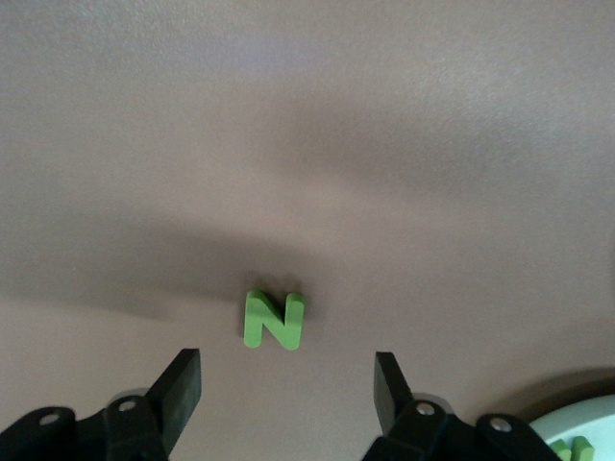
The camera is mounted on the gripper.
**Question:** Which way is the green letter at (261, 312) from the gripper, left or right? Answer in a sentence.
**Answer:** Compared with the jaws, the green letter at (261, 312) is off to the left.

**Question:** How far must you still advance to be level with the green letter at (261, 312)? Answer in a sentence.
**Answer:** Only counting the approach direction, the green letter at (261, 312) is forward of the fingertip plane by 2.7cm.

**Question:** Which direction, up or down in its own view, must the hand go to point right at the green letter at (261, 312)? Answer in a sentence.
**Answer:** To aim directly at the green letter at (261, 312), the end effector must shift, in its own camera frame, up.

